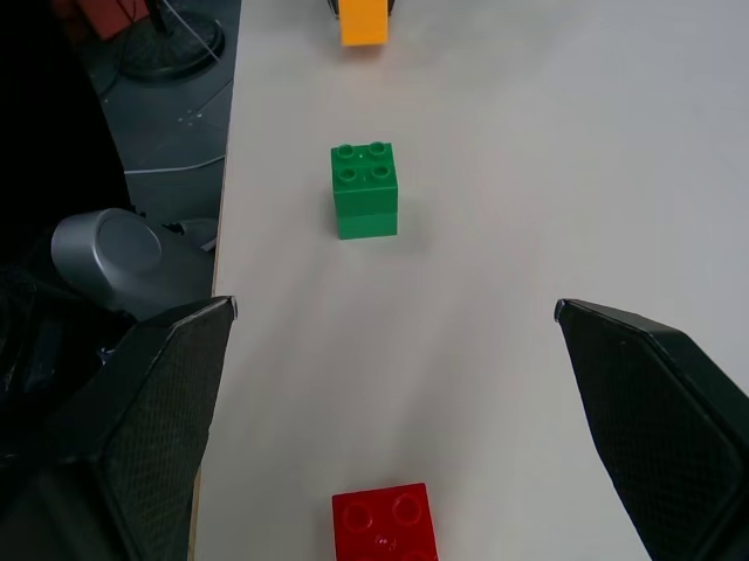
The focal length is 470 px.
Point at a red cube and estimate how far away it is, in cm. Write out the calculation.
Position in the image: (385, 524)
Edges: (334, 531), (431, 521)
Span in the image = sqrt((431 - 334)**2 + (531 - 521)**2) = 98 px
Physical span ~ 2.8 cm
Distance = focal length * physical span / span in the image = 470 * 2.8 / 98 = 13.4 cm
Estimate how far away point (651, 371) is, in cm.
7.0
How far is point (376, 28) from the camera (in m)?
0.29
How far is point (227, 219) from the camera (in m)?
0.24
